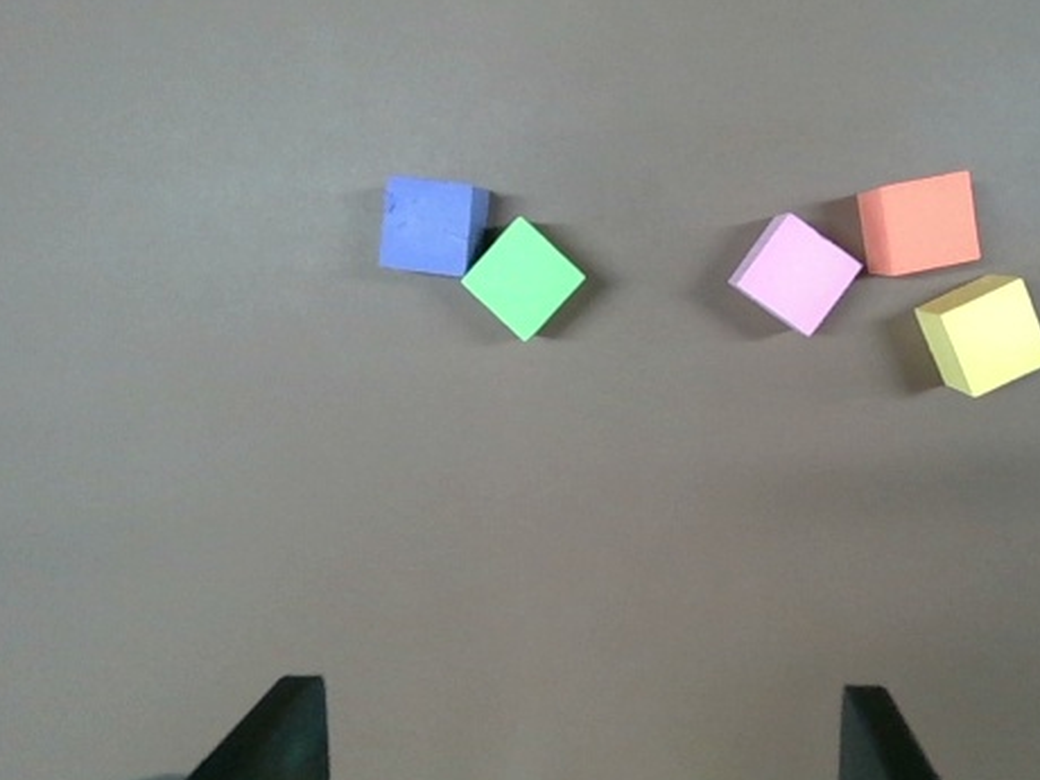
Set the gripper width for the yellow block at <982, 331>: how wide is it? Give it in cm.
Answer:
7.1cm.
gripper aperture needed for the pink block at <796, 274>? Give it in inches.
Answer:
2.6in.
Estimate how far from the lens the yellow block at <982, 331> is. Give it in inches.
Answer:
23.5in.
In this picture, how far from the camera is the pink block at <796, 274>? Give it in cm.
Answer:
59.1cm.
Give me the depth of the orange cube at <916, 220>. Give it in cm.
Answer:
58.4cm.
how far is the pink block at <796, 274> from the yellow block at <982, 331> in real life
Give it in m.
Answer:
0.133m.
